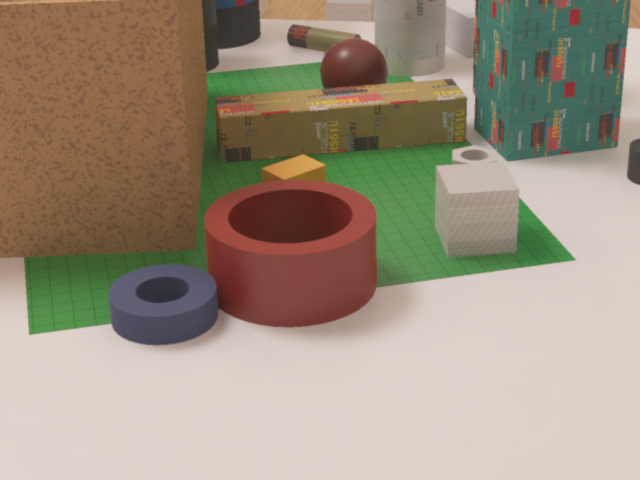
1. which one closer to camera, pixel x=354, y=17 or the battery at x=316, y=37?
The battery at x=316, y=37.
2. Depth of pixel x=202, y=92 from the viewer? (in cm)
101.8 cm.
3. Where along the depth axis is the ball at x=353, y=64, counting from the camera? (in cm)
103.1 cm.
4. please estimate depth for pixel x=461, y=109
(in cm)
98.0 cm.
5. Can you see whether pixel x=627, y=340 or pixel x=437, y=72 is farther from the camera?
Pixel x=437, y=72.
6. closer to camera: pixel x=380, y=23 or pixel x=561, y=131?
Pixel x=561, y=131.
